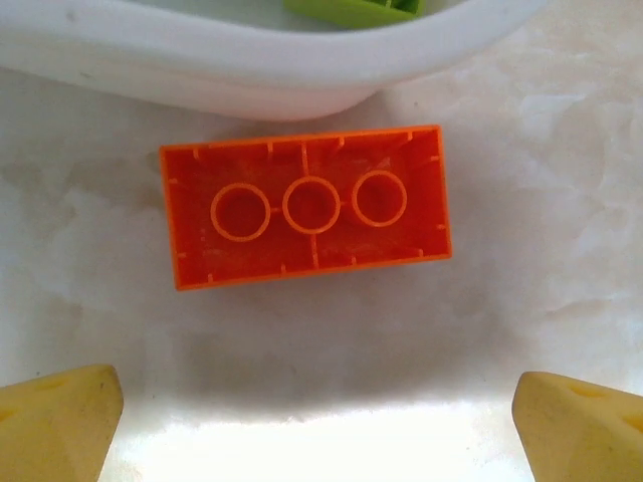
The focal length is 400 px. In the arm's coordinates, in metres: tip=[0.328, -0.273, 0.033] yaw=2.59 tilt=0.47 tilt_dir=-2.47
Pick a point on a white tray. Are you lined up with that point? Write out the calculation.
White tray: pixel (252, 81)
Going straight down, the gripper lands at: (306, 363)
Error right in the picture: about -0.016 m
Error up in the picture: about 0.052 m
Picture right, in the arm's axes = (cos(yaw), sin(yaw)) = (cos(2.59), sin(2.59)) = (-0.852, 0.524)
Picture up, in the arm's axes = (-sin(yaw), cos(yaw)) = (-0.524, -0.852)
Move = error right * picture right + error up * picture up = -0.016 * (-0.852, 0.524) + 0.052 * (-0.524, -0.852) = (-0.014, -0.053) m
New position = tip + move = (0.328, -0.273) + (-0.014, -0.053) = (0.314, -0.326) m
Length of the move = sqrt((-0.014)^2 + (-0.053)^2) = 0.055 m
Lined up (within 0.02 m)? 0.055 >= 0.02, so no
